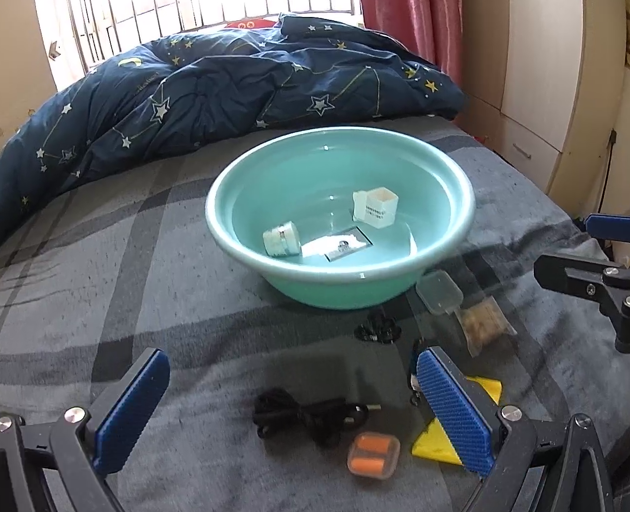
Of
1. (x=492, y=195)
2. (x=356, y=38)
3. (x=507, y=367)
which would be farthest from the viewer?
(x=356, y=38)

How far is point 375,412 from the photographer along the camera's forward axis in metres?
0.214

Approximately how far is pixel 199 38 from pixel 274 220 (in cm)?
62.8

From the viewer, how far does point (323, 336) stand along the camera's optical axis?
26.8 centimetres

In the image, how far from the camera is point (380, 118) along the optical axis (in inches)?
24.94

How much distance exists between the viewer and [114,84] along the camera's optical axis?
0.488 metres

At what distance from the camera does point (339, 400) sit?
20.5 centimetres

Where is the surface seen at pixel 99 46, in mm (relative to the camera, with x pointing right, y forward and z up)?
(-1220, 1072, 1256)

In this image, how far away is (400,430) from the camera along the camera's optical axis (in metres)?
0.200

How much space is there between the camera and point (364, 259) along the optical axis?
335 mm

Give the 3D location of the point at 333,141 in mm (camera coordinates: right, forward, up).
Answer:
(27, 386, 156)

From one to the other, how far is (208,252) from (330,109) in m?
0.408

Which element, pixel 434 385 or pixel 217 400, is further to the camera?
pixel 217 400

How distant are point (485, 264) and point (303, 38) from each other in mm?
673

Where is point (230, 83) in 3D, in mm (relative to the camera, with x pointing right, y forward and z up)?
(-172, 541, 371)

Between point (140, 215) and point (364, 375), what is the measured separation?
0.418 m

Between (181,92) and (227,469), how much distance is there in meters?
0.623

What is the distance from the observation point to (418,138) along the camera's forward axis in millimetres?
555

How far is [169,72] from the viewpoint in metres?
0.579

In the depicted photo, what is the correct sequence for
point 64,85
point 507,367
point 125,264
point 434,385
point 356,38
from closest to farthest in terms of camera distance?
point 434,385
point 507,367
point 125,264
point 356,38
point 64,85

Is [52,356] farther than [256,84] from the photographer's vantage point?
No

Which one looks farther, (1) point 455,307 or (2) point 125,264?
(2) point 125,264

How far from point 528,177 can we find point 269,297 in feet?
3.880
